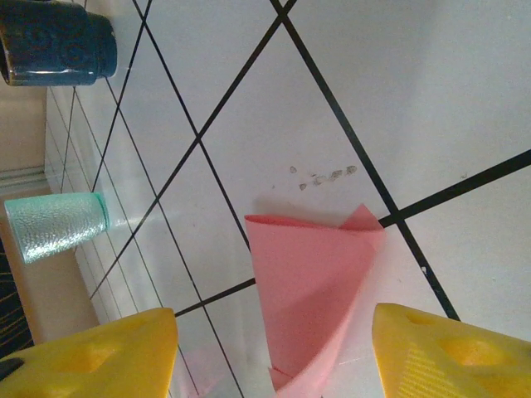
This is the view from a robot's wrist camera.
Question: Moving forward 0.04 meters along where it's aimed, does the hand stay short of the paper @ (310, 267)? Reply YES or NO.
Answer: YES

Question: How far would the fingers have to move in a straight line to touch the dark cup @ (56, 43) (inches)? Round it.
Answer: It's 11 inches.

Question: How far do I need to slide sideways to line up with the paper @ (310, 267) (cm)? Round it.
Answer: Probably 2 centimeters to the right.

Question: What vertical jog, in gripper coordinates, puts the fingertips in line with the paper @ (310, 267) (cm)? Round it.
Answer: You'd move 3 centimeters down.

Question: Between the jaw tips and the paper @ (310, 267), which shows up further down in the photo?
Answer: The jaw tips are further down in the photo.

